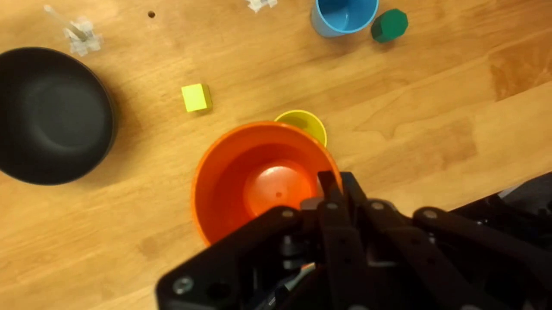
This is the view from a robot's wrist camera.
Horizontal centring requires the black bowl located at (56,102) to move toward the right.
Horizontal move in the image needed to bring the black bowl located at (56,102) to the yellow cup located at (302,119): right.
Horizontal move in the image needed to bring the black bowl located at (56,102) to the orange plastic cup located at (261,164): right.
The vertical direction in the picture that takes the orange plastic cup located at (261,164) to the black bowl located at (56,102) is up.
the on-screen vertical direction for getting the black bowl located at (56,102) to the blue cup located at (340,16) is up
To reach the blue cup located at (340,16), the yellow block located at (196,94) would have to move horizontally in the image, toward the right.
Relative to the orange plastic cup located at (261,164), the yellow cup located at (302,119) in camera depth is farther.
